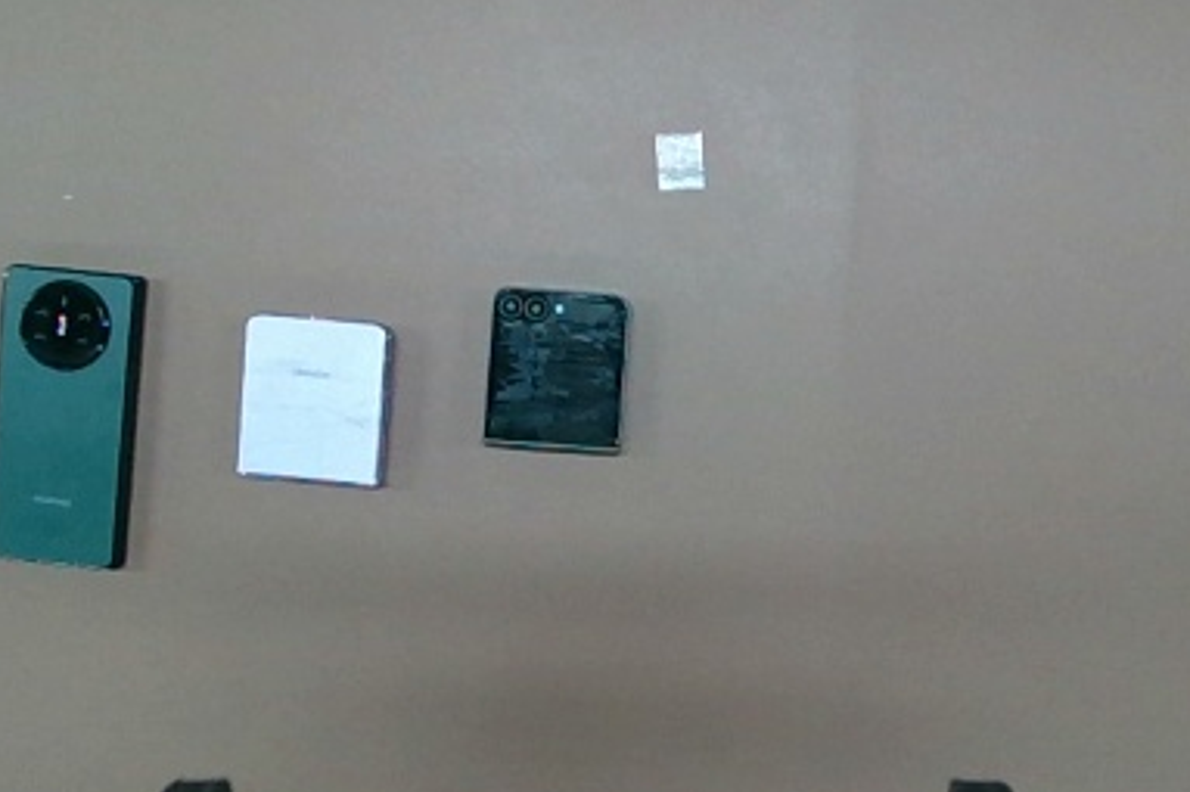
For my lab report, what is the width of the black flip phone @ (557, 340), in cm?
7.1 cm.
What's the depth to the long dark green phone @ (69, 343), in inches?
24.8 in.
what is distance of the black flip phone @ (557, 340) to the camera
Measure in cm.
63.7 cm.
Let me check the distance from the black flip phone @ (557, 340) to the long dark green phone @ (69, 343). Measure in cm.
25.6 cm.
